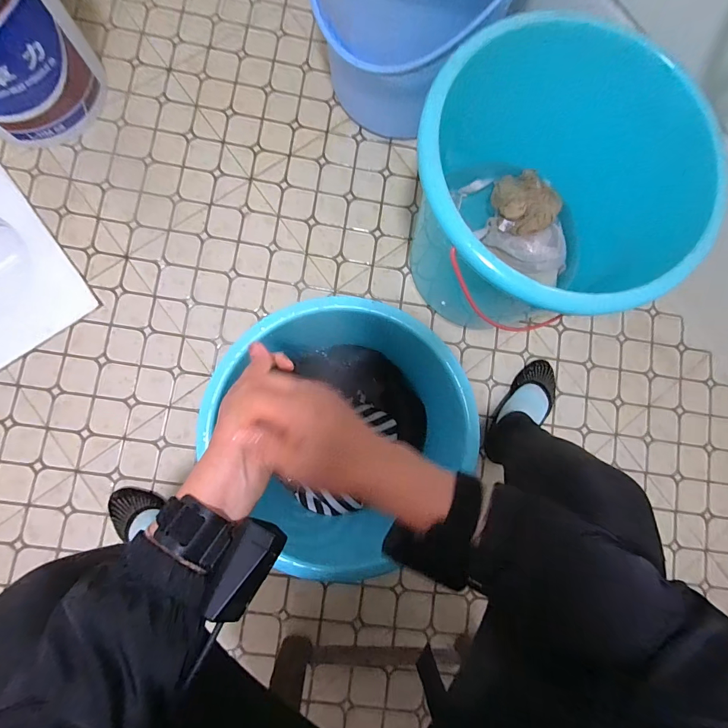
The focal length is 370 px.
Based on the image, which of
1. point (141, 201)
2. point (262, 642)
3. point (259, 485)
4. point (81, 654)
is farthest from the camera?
point (141, 201)

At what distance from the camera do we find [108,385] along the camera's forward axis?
0.751 metres

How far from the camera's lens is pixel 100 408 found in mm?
749

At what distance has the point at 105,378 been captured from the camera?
0.752 meters

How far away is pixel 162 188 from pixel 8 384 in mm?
499

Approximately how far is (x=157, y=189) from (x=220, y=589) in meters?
0.829

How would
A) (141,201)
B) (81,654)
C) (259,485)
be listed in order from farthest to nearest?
(141,201) → (259,485) → (81,654)

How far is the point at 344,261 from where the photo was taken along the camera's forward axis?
0.797m

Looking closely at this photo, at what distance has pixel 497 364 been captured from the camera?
790mm

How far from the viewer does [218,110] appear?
2.691ft

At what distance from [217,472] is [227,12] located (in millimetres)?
1053

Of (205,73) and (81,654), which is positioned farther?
(205,73)

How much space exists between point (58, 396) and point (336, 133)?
0.799 metres

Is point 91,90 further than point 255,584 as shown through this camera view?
Yes

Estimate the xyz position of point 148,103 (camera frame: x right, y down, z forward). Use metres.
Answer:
(-0.464, -0.561, 0.812)

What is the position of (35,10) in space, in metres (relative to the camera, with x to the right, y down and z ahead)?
(-0.531, -0.573, 0.614)

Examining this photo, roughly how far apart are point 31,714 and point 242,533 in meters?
0.142

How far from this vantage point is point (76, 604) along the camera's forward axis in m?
0.254

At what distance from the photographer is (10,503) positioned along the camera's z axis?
72.7 cm

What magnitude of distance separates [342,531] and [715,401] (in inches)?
34.28

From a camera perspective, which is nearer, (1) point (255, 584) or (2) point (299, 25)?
(1) point (255, 584)

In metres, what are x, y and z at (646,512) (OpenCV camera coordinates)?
(0.262, 0.137, 0.340)

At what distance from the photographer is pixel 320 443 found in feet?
0.881
